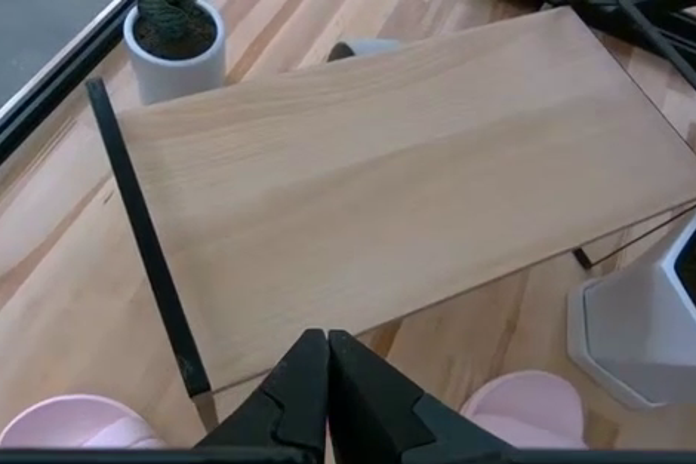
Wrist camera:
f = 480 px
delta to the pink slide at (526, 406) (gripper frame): right 18.7 cm, down 18.9 cm, forward 24.1 cm
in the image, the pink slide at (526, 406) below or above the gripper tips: below
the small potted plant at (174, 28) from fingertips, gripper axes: left 11.7 cm, up 11.3 cm, forward 38.1 cm
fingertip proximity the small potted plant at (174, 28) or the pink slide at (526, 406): the pink slide
